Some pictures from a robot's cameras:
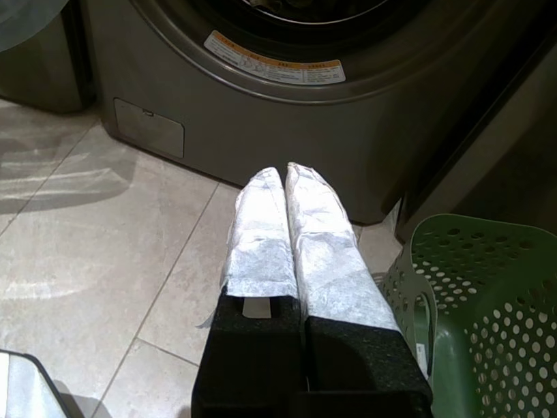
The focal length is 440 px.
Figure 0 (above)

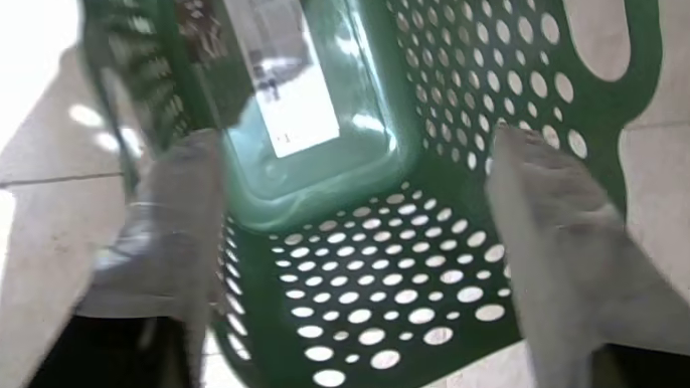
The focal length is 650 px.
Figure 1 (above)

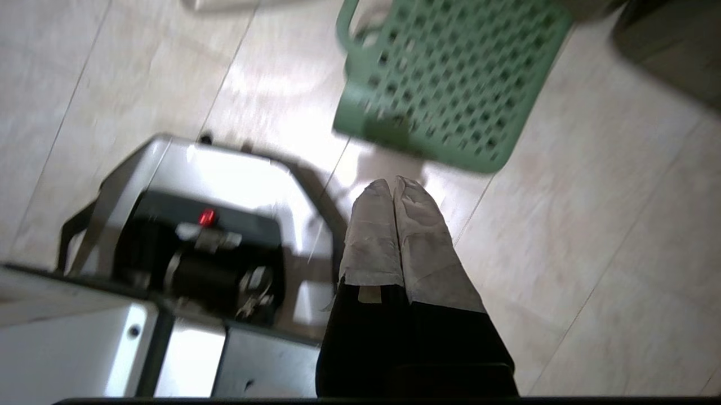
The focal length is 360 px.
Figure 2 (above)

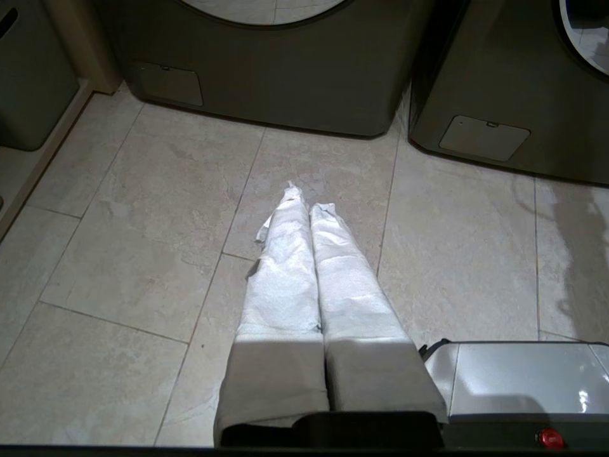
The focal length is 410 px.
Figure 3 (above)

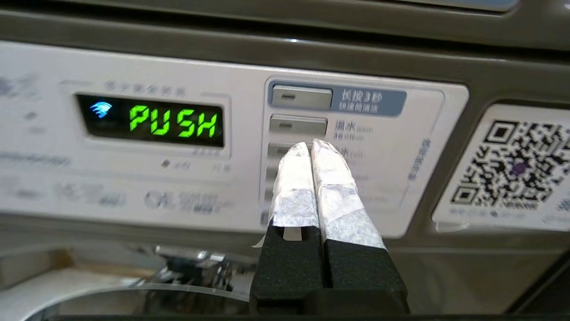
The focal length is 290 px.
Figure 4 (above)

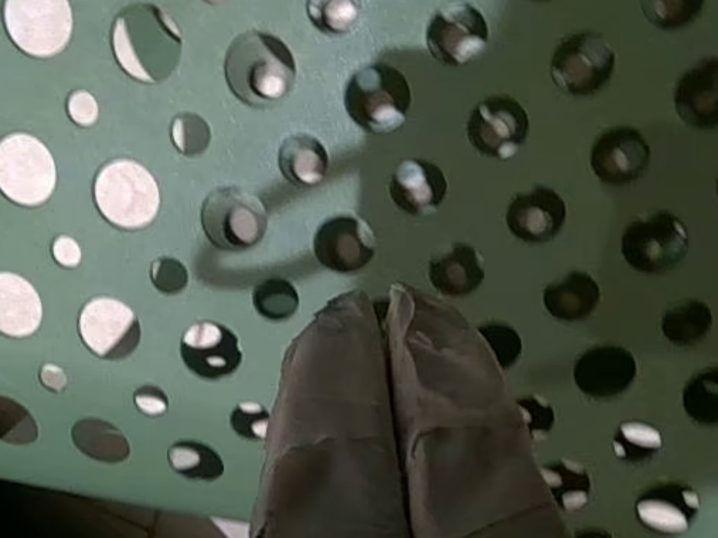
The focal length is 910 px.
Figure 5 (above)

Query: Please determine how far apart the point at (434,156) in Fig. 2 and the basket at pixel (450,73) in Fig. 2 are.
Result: 14.5 cm
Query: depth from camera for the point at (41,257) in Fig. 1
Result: 65.4 cm
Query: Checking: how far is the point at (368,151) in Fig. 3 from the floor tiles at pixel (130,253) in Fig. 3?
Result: 65.4 cm
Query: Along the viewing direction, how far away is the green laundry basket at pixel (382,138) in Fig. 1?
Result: 71.4 cm
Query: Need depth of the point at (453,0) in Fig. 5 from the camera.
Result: 23.4 cm
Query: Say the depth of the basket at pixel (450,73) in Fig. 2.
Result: 63.0 cm
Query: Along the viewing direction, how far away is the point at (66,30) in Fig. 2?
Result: 94.4 cm
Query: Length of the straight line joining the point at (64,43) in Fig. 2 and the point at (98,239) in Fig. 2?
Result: 62.1 cm
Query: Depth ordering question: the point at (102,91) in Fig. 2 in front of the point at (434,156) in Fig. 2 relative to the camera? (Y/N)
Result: N
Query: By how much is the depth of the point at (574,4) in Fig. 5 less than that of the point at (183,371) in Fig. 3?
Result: 59.2 cm
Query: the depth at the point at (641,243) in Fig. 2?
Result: 85.5 cm
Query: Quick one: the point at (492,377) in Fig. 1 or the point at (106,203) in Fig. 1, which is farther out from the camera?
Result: The point at (492,377) in Fig. 1
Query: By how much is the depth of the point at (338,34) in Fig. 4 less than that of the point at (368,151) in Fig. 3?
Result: 97.1 cm
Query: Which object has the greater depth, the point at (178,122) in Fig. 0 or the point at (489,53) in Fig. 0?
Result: The point at (178,122) in Fig. 0
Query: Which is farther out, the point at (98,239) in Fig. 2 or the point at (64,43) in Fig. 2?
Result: The point at (64,43) in Fig. 2
